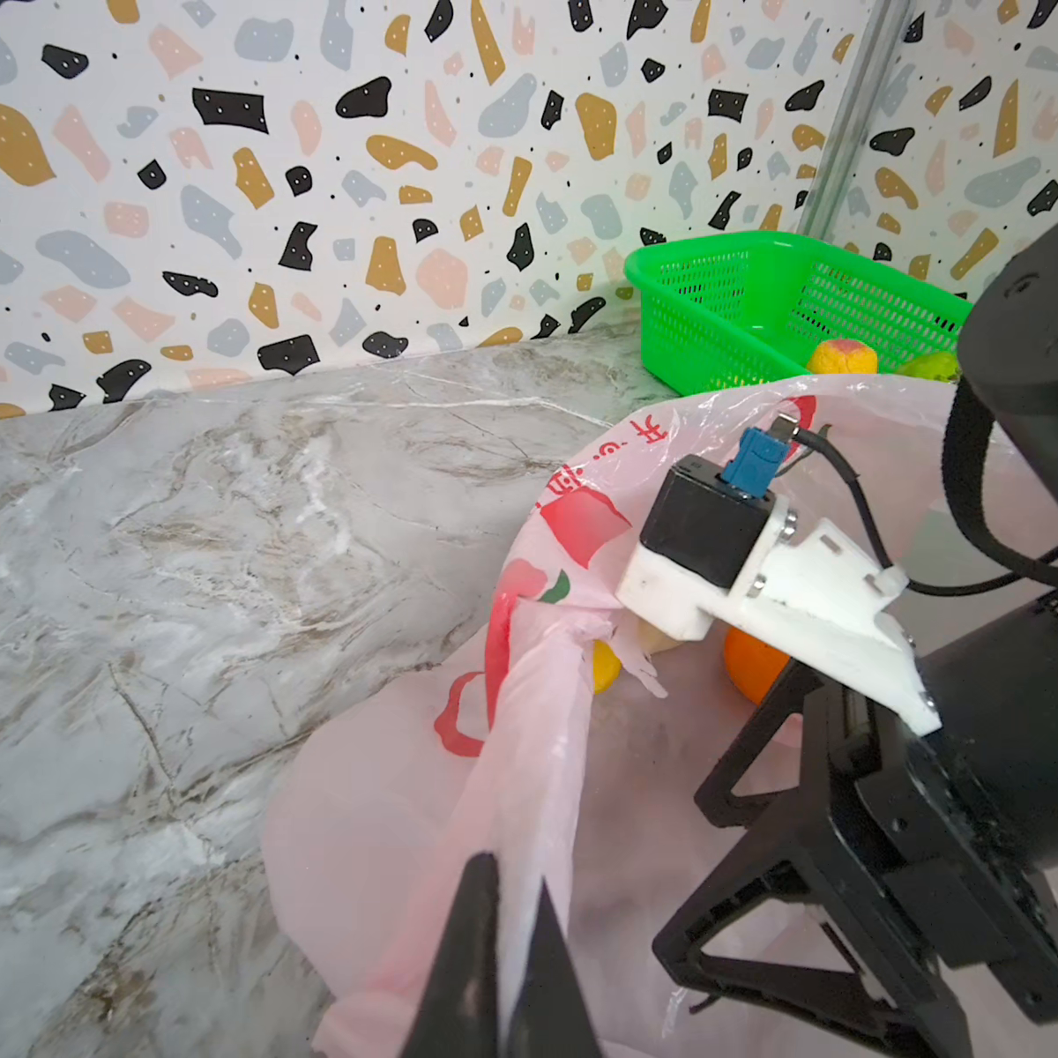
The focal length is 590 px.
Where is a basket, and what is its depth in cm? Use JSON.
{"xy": [753, 295], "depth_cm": 68.7}
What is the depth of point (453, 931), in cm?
7.7
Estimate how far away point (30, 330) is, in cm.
50.1
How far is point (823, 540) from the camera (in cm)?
17.1
